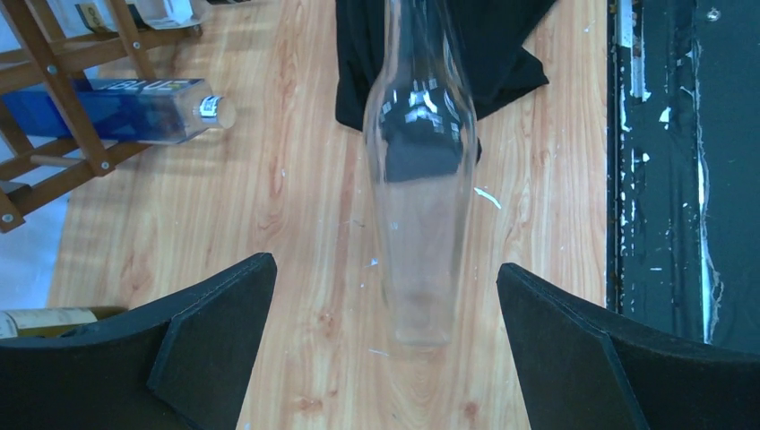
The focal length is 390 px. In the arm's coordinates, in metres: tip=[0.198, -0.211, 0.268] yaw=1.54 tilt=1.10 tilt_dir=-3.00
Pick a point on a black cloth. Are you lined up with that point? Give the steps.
Black cloth: at (495, 24)
Spot straight below the gripper: (465, 288)
Error right in the picture ≈ 0.045 m
Error up in the picture ≈ 0.094 m
Picture right, in the arm's axes = (cos(yaw), sin(yaw)) = (cos(1.54), sin(1.54)) = (0.031, 1.000)
Picture up, in the arm's axes = (-sin(yaw), cos(yaw)) = (-1.000, 0.031)
Move = error right · picture right + error up · picture up = 0.045 · (0.031, 1.000) + 0.094 · (-1.000, 0.031) = (-0.093, 0.048) m
New position = tip + move = (0.198, -0.211) + (-0.093, 0.048) = (0.105, -0.163) m
Length of the move = √((-0.093)² + 0.048²) = 0.105 m
Lined up (within 0.02 m)? 0.105 ≥ 0.02, so no
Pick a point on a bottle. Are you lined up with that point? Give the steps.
Bottle: at (420, 139)
Spot straight below the gripper: (465, 288)
Error right in the picture ≈ 0.010 m (measured parallel to the ground, though from here the point appears left of the landing spot)
Error up in the picture ≈ 0.057 m
Picture right, in the arm's axes = (cos(yaw), sin(yaw)) = (cos(1.54), sin(1.54)) = (0.031, 1.000)
Picture up, in the arm's axes = (-sin(yaw), cos(yaw)) = (-1.000, 0.031)
Move = error right · picture right + error up · picture up = 0.010 · (0.031, 1.000) + 0.057 · (-1.000, 0.031) = (-0.057, 0.012) m
New position = tip + move = (0.198, -0.211) + (-0.057, 0.012) = (0.141, -0.199) m
Length of the move = √((-0.057)² + 0.012²) = 0.058 m
Lined up (within 0.02 m)? 0.058 ≥ 0.02, so no
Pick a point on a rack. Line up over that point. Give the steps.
Rack: at (51, 60)
Spot straight below the gripper: (465, 288)
Error right in the picture ≈ -0.373 m
Error up in the picture ≈ 0.208 m
Picture right, in the arm's axes = (cos(yaw), sin(yaw)) = (cos(1.54), sin(1.54)) = (0.031, 1.000)
Picture up, in the arm's axes = (-sin(yaw), cos(yaw)) = (-1.000, 0.031)
Move = error right · picture right + error up · picture up = -0.373 · (0.031, 1.000) + 0.208 · (-1.000, 0.031) = (-0.220, -0.367) m
New position = tip + move = (0.198, -0.211) + (-0.220, -0.367) = (-0.022, -0.578) m
Length of the move = √((-0.220)² + (-0.367)²) = 0.428 m
Lined up already (within 0.02 m)? 0.428 ≥ 0.02, so no
